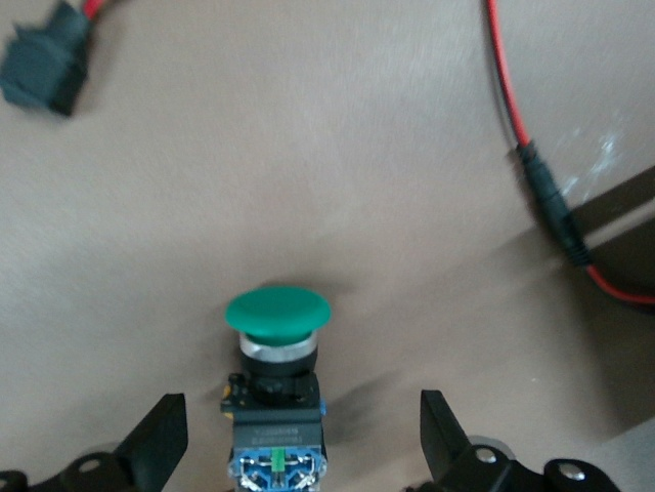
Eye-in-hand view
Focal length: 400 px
Operator: Looking at the wrist camera feed, what's the up/down separation between the green-capped button and the gripper's pointing line?
Robot: Up by 4.1 centimetres.
Operator: what is distance of the green-capped button to the camera
Robot: 14.0 centimetres.
